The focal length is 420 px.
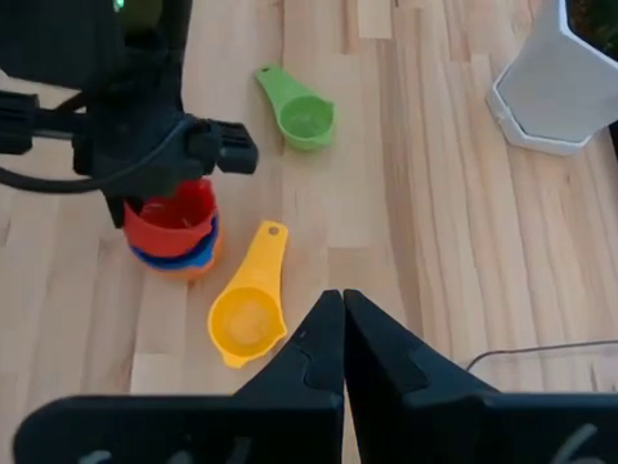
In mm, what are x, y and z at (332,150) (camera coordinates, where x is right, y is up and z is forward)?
(26, 91, 468)

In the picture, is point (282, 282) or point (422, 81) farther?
point (422, 81)

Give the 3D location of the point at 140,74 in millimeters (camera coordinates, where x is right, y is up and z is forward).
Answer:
(-98, 92, 241)

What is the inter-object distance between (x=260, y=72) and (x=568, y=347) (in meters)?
0.440

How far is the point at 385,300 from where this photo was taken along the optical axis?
0.421 meters

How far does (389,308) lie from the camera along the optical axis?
0.419 m

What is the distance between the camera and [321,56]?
1.661 feet

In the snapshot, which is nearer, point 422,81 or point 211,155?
point 211,155

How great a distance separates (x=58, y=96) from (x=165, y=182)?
30.8cm

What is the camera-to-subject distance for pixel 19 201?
1.399 feet

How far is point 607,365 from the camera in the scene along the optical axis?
16.34 inches

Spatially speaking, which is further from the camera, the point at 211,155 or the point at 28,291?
the point at 28,291

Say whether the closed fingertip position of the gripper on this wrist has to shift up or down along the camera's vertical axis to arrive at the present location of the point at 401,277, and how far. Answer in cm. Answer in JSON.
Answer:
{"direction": "down", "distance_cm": 2.7}

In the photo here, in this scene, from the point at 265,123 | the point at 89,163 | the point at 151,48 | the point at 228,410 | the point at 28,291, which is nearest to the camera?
the point at 228,410

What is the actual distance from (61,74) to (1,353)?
12.45 inches

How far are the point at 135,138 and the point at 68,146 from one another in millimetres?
267

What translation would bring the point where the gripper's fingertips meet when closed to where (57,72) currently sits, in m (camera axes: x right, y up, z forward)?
(-0.126, 0.093, 0.082)

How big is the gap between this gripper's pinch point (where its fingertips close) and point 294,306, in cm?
30.9

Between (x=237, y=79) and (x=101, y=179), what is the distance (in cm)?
29.2

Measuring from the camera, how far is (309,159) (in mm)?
463

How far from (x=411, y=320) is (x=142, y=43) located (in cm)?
33.1

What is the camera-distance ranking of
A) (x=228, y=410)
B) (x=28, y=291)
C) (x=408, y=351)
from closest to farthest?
(x=228, y=410)
(x=408, y=351)
(x=28, y=291)

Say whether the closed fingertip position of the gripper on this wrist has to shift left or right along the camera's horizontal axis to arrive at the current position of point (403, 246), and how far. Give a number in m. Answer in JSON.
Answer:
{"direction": "right", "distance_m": 0.090}

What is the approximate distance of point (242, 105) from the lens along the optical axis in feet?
1.570

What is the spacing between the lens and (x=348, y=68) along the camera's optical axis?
0.503 m

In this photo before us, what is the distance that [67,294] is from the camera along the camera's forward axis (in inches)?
15.80

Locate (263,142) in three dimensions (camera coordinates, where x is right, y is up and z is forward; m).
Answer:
(-0.051, 0.099, 0.465)
